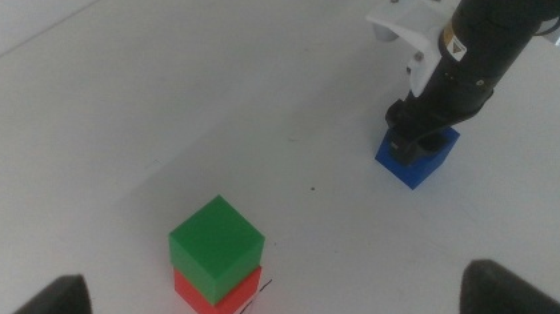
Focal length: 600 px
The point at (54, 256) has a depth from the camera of 21 inches.
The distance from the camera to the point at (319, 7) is 30 inches.
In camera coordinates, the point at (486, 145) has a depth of 25 inches.
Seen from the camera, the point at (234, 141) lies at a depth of 25 inches.
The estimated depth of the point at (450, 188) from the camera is 24 inches.
